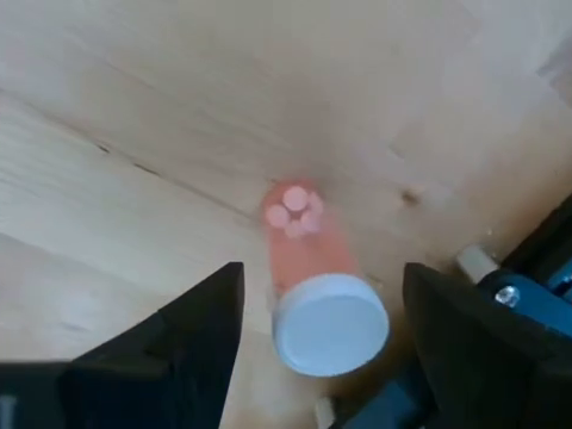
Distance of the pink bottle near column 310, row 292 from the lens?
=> The pink bottle near column 310, row 292 sits about 8.6 cm away.
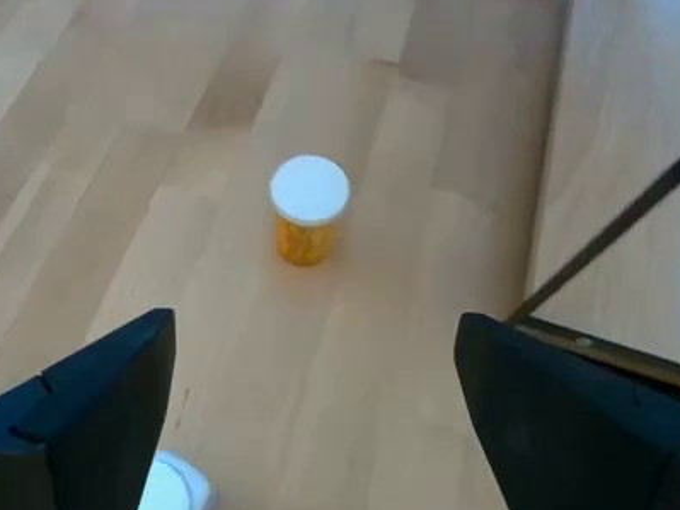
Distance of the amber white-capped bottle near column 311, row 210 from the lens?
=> The amber white-capped bottle near column 311, row 210 sits about 31.2 cm away.
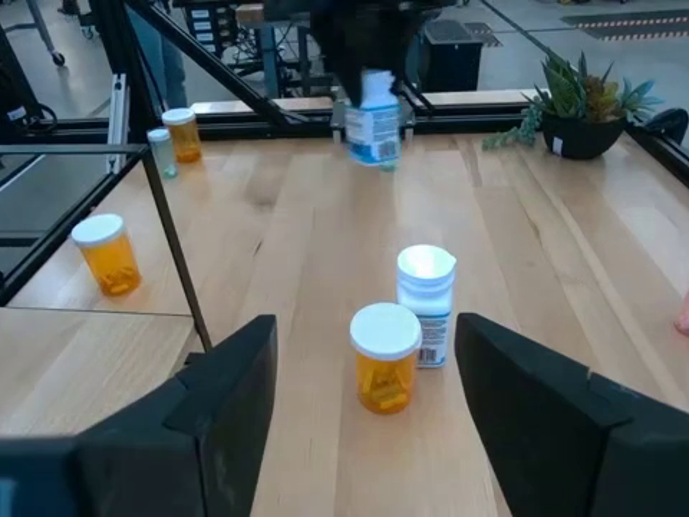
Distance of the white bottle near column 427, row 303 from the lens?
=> The white bottle near column 427, row 303 sits about 31.7 cm away.
